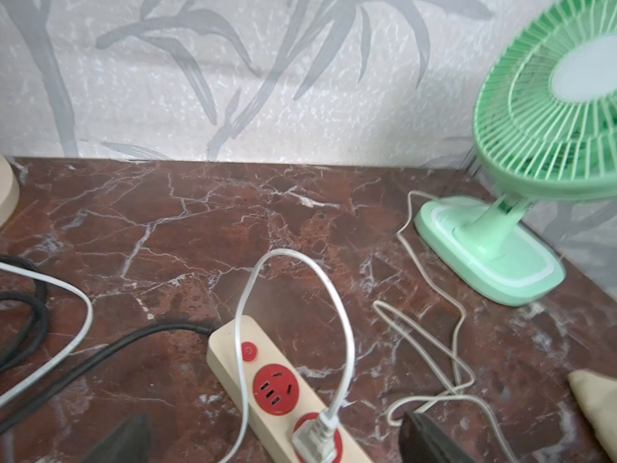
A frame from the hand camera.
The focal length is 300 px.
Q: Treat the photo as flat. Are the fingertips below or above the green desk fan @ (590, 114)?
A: below
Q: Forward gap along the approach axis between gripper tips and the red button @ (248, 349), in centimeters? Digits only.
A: 12.9
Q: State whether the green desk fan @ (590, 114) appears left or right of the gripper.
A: right
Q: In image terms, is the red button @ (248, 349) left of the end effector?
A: yes
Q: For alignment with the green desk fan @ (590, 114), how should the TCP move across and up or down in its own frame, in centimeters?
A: right 29.7; up 7.5
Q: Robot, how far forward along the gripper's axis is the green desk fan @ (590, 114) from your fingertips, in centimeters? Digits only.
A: 24.6
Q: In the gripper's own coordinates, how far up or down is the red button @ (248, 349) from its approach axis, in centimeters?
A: down 8.7
